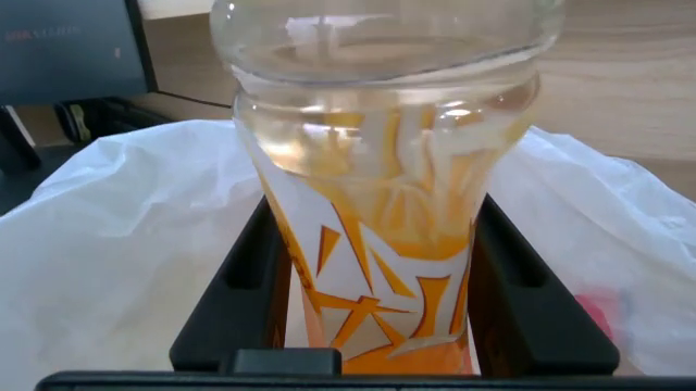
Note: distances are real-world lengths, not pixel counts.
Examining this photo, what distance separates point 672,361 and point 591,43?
0.252m

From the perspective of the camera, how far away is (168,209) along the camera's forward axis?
0.129 metres

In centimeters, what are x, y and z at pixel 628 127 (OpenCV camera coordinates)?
(25.1, -6.2, 30.9)

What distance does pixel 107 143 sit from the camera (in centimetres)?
11.7

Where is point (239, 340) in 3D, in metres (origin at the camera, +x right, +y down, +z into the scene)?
(-0.020, 0.028, 0.069)

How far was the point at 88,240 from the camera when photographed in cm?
11.5

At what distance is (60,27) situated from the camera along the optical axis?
31.4cm

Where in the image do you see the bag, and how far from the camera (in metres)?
(120,206), 0.119 metres

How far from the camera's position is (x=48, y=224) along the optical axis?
106 mm

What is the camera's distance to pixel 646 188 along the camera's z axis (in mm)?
149

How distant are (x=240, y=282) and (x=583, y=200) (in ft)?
0.488

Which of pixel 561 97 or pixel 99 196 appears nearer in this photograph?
pixel 99 196

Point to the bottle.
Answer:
[386, 217]

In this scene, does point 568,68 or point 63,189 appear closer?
point 63,189

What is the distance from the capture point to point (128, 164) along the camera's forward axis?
0.385 ft

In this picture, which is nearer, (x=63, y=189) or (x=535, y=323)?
(x=535, y=323)

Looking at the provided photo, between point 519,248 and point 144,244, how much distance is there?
12.3cm

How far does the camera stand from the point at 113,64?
32.0 centimetres

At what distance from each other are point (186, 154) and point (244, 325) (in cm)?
7.6
